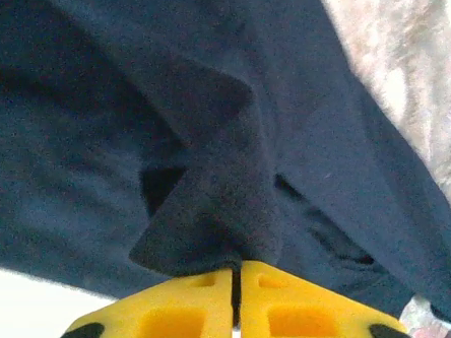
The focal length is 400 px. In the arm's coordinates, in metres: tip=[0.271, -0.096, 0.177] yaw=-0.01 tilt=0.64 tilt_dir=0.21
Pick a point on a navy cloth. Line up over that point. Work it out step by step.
Navy cloth: pixel (205, 214)
Going straight down, the gripper lands at: (208, 259)
Gap right in the image ≈ 0.001 m
Gap up in the image ≈ 0.011 m
Image right, in the arm's axes = (cos(yaw), sin(yaw)) = (cos(-0.01), sin(-0.01)) = (1.000, -0.010)
Image up, in the arm's axes = (-sin(yaw), cos(yaw)) = (0.010, 1.000)
Move = gap right · image right + gap up · image up = 0.001 · (1.000, -0.010) + 0.011 · (0.010, 1.000) = (0.001, 0.011) m
New position = tip + move = (0.271, -0.096) + (0.001, 0.011) = (0.272, -0.085) m
Distance to move = √(0.001² + 0.011²) = 0.011 m
Lined up before the move (within 0.02 m)? 0.011 < 0.02, so yes
